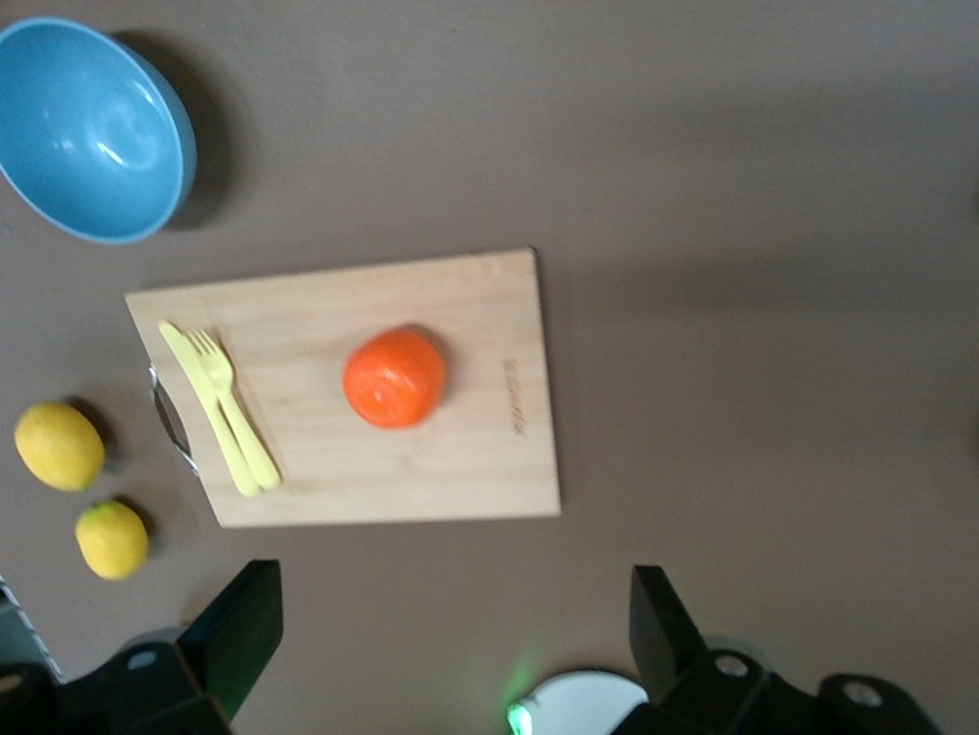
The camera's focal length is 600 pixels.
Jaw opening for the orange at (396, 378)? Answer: I'd estimate 3.1in.
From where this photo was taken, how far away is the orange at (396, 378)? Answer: That's 16.4in.
